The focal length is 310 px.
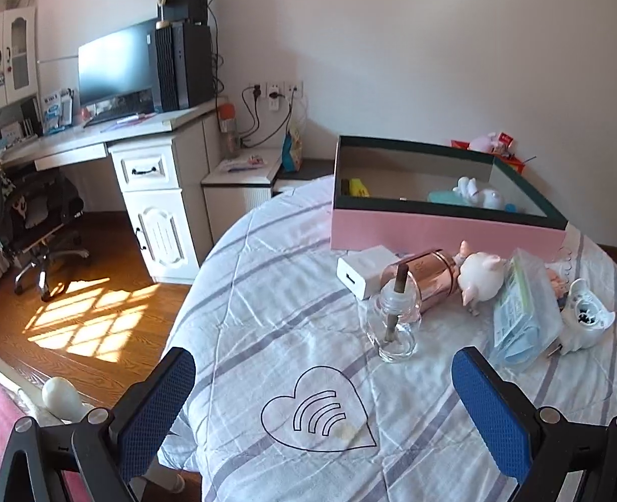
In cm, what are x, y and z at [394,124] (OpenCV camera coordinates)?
(40.4, -60.1, 134.8)

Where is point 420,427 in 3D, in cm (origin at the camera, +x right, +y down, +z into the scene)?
(6.8, 10.8, 15.9)

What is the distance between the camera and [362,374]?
196mm

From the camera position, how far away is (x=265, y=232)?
0.34 meters

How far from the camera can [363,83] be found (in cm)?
125.9

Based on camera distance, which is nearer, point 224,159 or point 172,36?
point 172,36

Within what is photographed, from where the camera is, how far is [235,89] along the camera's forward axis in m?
1.32

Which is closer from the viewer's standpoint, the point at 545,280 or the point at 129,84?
the point at 545,280

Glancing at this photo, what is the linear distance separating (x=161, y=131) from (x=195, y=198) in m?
0.32

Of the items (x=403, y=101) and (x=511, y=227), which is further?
(x=403, y=101)

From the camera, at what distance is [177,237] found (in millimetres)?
1186

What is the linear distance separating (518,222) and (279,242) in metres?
0.26

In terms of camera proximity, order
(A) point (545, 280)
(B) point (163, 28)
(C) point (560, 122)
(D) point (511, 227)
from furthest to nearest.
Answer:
(C) point (560, 122) → (B) point (163, 28) → (D) point (511, 227) → (A) point (545, 280)

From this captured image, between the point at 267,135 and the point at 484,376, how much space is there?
1489 millimetres

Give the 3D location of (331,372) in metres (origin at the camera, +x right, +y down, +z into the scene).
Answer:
(0.015, 0.081, 0.197)

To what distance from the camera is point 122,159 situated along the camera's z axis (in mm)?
985

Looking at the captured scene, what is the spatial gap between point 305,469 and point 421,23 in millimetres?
1550

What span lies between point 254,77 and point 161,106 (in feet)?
1.54

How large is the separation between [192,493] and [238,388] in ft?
2.58

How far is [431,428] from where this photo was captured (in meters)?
0.16

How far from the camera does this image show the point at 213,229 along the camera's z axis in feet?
4.39

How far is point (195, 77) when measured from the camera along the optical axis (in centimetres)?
107.9

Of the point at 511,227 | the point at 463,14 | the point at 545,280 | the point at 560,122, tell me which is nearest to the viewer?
the point at 545,280
